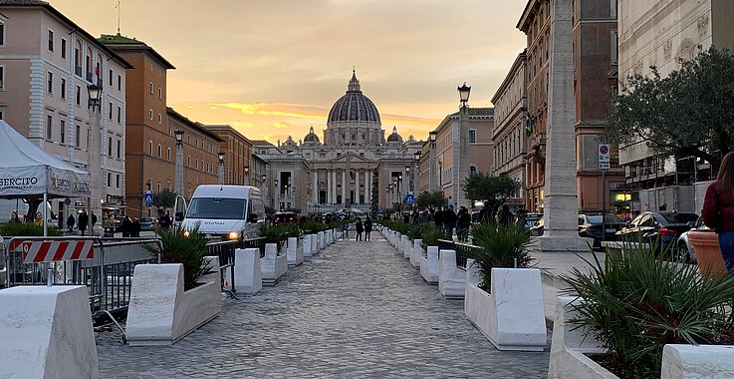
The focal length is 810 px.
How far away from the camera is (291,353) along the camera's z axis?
9.08m

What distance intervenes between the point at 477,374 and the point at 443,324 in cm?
371

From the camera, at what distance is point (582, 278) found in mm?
6016

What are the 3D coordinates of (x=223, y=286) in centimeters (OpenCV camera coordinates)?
(-281, 191, 1585)

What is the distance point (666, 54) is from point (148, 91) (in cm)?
4893

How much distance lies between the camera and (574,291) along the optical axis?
6422 millimetres

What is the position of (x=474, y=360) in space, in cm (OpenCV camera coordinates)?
(115, 183, 866)

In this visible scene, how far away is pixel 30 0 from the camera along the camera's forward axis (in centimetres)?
4838

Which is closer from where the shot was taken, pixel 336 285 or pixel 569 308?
pixel 569 308

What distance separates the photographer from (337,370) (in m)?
8.05

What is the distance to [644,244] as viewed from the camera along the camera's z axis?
6039 millimetres

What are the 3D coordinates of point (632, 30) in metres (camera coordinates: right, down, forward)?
(13.57, -8.10, 41.22)

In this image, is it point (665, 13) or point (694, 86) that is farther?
point (665, 13)

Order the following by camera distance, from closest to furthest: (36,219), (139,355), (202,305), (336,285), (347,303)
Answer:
1. (139,355)
2. (202,305)
3. (347,303)
4. (336,285)
5. (36,219)

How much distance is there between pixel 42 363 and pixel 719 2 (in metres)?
30.6

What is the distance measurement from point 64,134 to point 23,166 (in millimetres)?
38703

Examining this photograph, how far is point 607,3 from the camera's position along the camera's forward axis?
48969 millimetres

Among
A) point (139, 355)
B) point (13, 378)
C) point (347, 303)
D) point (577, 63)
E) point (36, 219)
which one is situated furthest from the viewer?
point (577, 63)

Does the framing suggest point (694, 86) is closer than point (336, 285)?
No

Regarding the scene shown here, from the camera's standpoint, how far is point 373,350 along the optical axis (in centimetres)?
927

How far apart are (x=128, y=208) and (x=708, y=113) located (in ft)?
175

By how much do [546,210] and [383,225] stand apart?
44164 millimetres

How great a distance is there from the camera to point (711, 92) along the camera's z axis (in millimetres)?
25953
